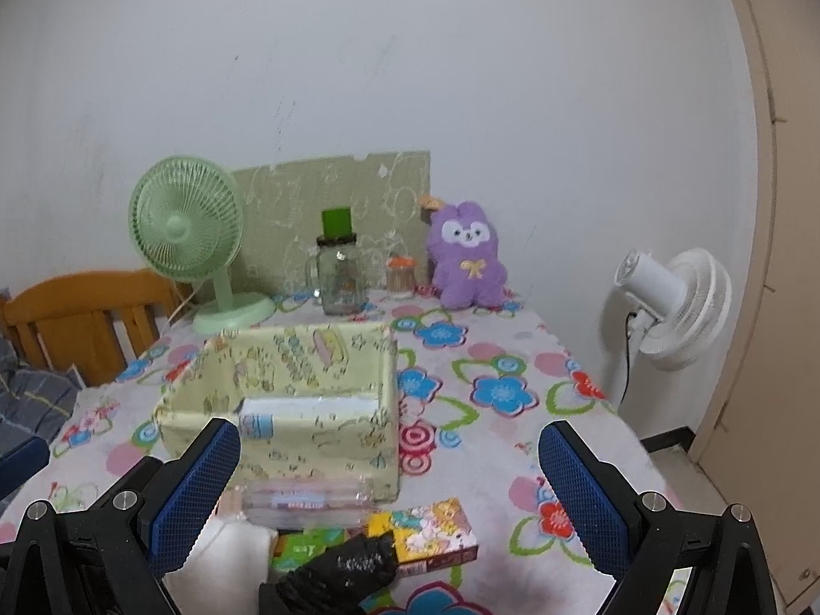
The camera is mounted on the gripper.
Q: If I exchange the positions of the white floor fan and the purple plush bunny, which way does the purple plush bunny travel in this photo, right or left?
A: right
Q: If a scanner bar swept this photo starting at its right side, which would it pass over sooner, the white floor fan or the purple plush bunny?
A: the white floor fan
